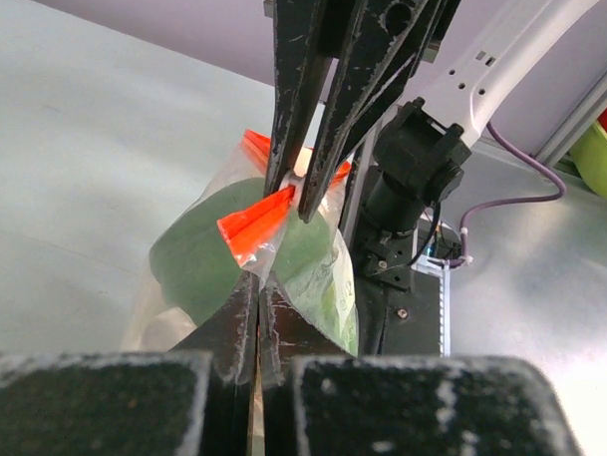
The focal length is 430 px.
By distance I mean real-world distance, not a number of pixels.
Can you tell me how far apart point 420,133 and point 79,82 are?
459 millimetres

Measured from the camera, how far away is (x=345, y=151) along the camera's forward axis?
18.6 cm

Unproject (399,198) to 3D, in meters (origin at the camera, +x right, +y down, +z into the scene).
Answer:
(0.101, -0.032, 0.471)

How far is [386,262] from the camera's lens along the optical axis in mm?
473

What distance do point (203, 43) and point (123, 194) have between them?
41.9cm

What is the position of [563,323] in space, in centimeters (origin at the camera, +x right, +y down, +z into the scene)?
(29.1, 10.7, 50.6)

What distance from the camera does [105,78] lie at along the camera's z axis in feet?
1.935

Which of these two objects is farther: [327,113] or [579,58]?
[579,58]

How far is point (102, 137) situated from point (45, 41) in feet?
0.826

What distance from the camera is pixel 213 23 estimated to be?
726 mm

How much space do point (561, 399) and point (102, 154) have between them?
549 mm

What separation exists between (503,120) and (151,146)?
1.813 feet

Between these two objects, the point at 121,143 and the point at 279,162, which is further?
the point at 121,143

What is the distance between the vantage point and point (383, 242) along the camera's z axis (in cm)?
49.1

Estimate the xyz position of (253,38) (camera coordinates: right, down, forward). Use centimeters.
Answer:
(-8.7, -32.6, 73.1)

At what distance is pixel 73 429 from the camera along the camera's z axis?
0.096 feet

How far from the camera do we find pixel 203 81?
2.149 feet

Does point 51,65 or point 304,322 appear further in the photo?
point 51,65

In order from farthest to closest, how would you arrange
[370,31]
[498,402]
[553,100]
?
[553,100] > [370,31] > [498,402]

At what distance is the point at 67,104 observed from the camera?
1.735 feet

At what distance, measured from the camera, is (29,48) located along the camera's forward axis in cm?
59.1

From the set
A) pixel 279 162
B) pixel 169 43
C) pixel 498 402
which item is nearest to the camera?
pixel 498 402

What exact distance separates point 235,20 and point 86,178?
416 mm
